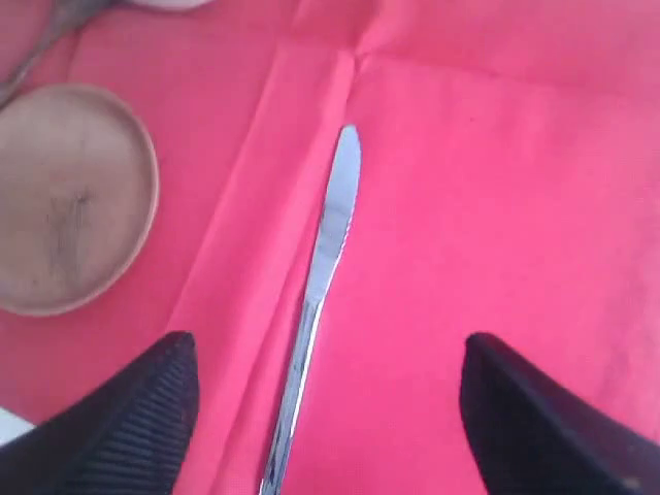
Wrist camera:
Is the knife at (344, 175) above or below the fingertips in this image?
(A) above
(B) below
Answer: (A) above
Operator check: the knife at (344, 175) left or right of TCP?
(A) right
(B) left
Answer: (A) right
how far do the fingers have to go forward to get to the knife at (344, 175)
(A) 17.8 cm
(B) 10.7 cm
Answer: (A) 17.8 cm
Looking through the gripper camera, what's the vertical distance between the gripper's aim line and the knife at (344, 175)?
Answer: 0.1 cm up
